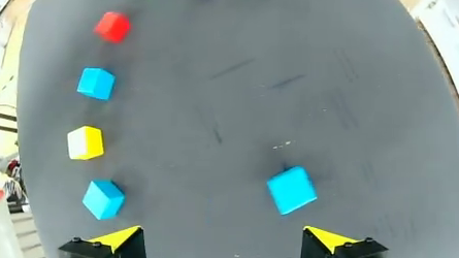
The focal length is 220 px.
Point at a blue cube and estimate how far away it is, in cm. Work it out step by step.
Pixel: (291, 187)
Opposite edges: (274, 198), (310, 180)
Span in pixels = √((310 - 274)² + (198 - 180)²) = 40 px
Real span ≈ 3.4 cm
Distance from the camera = focal length × real span / span in pixels = 220 × 3.4 / 40 = 18.7 cm
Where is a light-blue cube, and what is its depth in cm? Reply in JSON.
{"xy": [96, 81], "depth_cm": 19.9}
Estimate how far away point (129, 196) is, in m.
0.217
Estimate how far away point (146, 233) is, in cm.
21.3
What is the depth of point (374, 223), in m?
0.189
